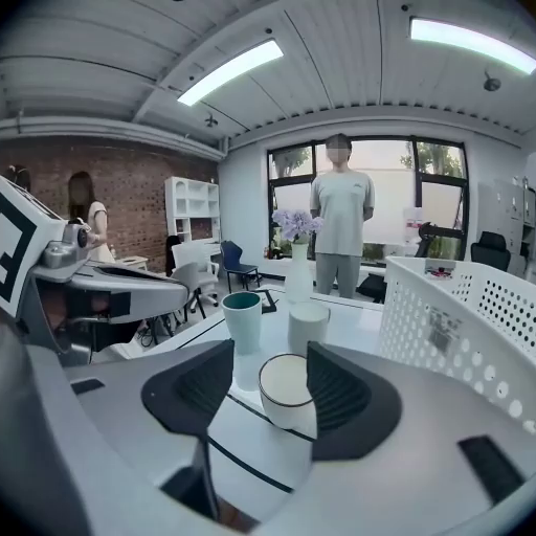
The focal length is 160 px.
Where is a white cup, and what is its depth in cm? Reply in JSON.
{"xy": [288, 394], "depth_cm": 14.0}
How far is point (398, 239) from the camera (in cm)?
213.9
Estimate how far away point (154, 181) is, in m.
2.046
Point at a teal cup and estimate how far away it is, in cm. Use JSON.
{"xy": [241, 320], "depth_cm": 28.1}
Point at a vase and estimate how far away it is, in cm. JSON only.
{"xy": [298, 281], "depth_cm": 52.0}
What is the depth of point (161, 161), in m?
2.057
